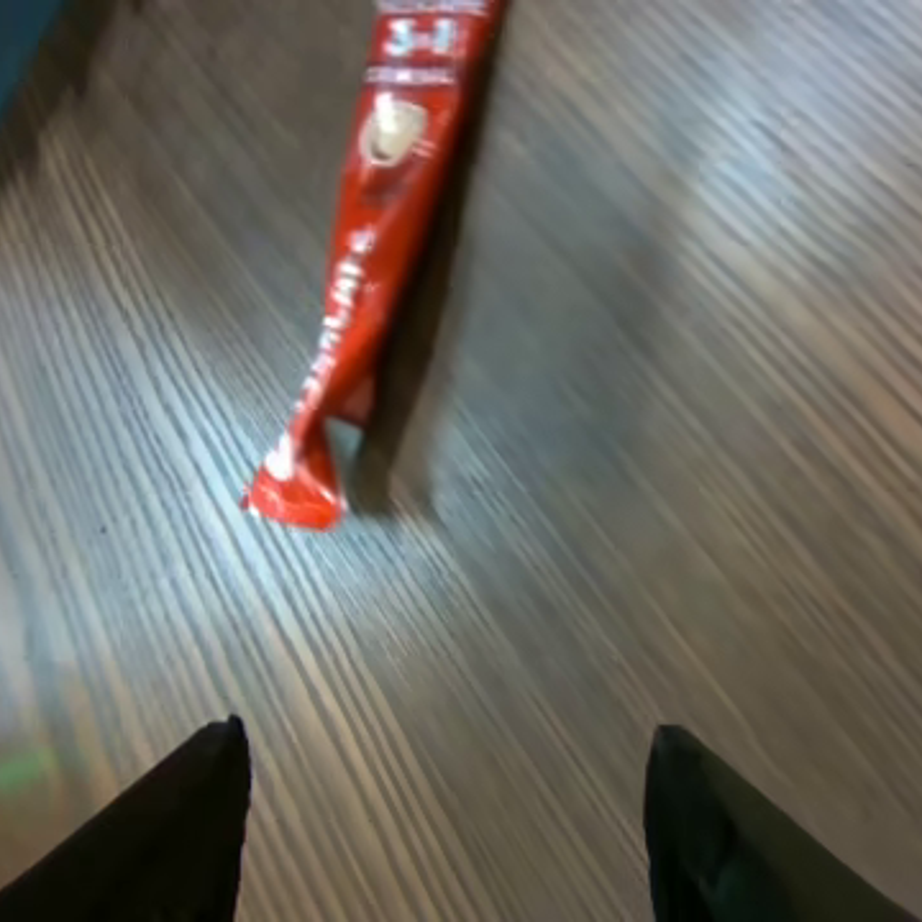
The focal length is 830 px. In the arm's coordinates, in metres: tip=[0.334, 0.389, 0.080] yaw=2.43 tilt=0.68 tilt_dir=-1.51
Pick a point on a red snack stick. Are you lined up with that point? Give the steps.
Red snack stick: at (370, 272)
Where the gripper would land if lowered vertically: (661, 642)
Gap right in the picture ≈ -0.065 m
Gap up in the picture ≈ 0.083 m
Picture right, in the arm's axes = (cos(yaw), sin(yaw)) = (cos(2.43), sin(2.43)) = (-0.757, 0.653)
Picture up, in the arm's axes = (-sin(yaw), cos(yaw)) = (-0.653, -0.757)
Move = gap right · picture right + gap up · picture up = -0.065 · (-0.757, 0.653) + 0.083 · (-0.653, -0.757) = (-0.005, -0.105) m
New position = tip + move = (0.334, 0.389) + (-0.005, -0.105) = (0.329, 0.284) m
Length of the move = √((-0.005)² + (-0.105)²) = 0.105 m
Lined up (within 0.02 m)? 0.105 ≥ 0.02, so no
